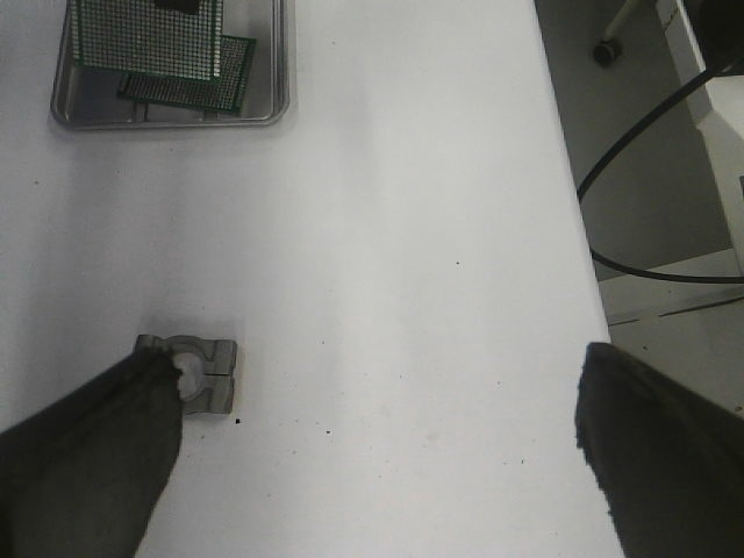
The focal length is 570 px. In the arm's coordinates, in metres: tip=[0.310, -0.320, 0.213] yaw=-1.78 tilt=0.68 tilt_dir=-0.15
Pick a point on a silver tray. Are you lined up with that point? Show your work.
Silver tray: at (86, 104)
Where the gripper would land, going straight down: (377, 435)
Error right in the picture ≈ -0.195 m
Error up in the picture ≈ 0.204 m
Picture right, in the arm's axes = (cos(yaw), sin(yaw)) = (cos(-1.78), sin(-1.78)) = (-0.208, -0.978)
Picture up, in the arm's axes = (-sin(yaw), cos(yaw)) = (0.978, -0.208)
Move = error right * picture right + error up * picture up = -0.195 * (-0.208, -0.978) + 0.204 * (0.978, -0.208) = (0.240, 0.148) m
Target = tip + move = (0.310, -0.320) + (0.240, 0.148) = (0.550, -0.172) m
Length of the move = sqrt(0.240^2 + 0.148^2) = 0.282 m
Lined up (within 0.02 m)? 0.282 >= 0.02, so no
